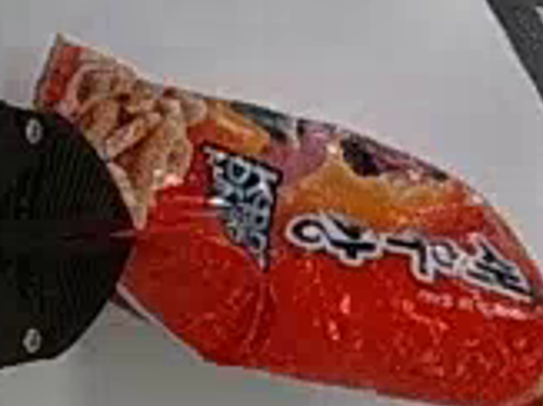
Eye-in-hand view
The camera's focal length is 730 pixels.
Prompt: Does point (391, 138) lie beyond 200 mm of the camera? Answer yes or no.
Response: yes

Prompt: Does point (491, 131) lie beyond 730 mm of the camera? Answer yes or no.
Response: no

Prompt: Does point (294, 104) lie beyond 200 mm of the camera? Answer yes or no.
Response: yes

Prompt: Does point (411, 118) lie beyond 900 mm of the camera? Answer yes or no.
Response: no

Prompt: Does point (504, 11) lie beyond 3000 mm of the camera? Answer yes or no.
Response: no

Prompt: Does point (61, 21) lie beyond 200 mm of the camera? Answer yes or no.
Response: yes

